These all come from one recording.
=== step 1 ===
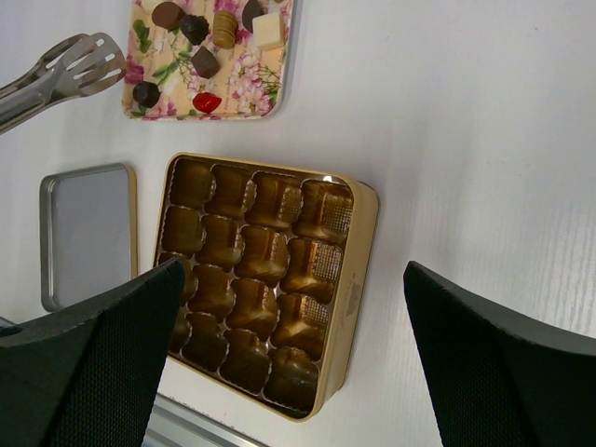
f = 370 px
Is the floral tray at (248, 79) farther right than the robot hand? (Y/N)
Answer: N.
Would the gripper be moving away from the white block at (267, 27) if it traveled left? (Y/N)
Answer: N.
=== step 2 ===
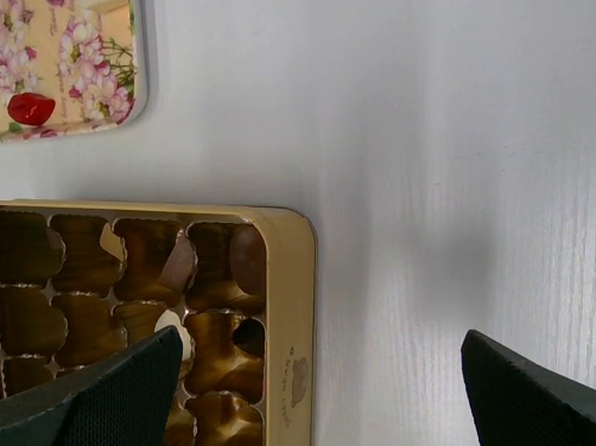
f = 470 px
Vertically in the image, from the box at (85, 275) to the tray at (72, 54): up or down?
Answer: Up.
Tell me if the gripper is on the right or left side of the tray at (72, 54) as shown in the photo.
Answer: Right.
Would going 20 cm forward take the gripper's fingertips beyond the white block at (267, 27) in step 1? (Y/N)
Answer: N.
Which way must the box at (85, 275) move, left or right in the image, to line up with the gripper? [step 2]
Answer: Right.
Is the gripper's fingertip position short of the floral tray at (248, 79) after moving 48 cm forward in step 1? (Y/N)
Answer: N.
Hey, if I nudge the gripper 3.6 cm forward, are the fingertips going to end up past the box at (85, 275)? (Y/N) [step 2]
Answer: N.
